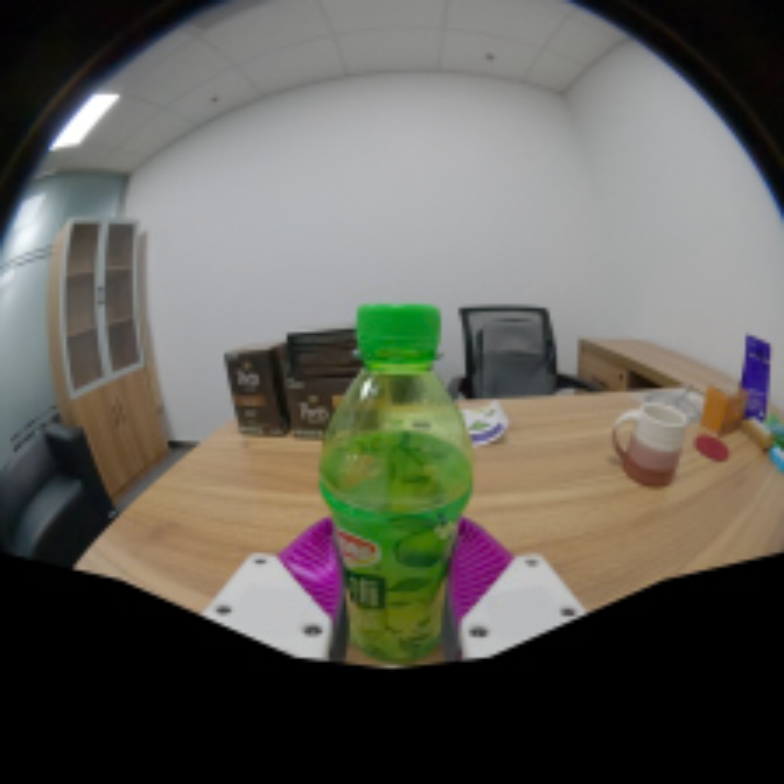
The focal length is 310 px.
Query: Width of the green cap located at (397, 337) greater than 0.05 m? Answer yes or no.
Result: No.
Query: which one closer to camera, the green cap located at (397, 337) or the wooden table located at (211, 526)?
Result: The green cap.
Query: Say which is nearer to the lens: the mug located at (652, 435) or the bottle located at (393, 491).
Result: The bottle.
